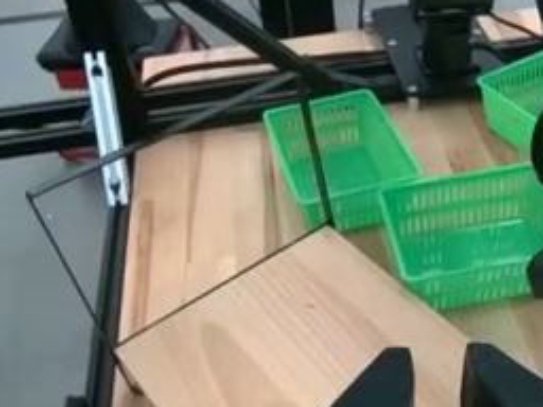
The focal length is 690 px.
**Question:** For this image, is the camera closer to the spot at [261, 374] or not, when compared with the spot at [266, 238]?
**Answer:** yes

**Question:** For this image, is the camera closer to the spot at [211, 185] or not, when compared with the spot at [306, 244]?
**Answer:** no

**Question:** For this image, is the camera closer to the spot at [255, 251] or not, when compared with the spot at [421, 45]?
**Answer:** yes

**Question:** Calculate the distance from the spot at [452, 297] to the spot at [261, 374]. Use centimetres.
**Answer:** around 16.8 centimetres

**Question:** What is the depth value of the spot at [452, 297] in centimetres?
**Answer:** around 53.8 centimetres

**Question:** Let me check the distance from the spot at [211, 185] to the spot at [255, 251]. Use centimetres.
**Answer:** around 11.6 centimetres

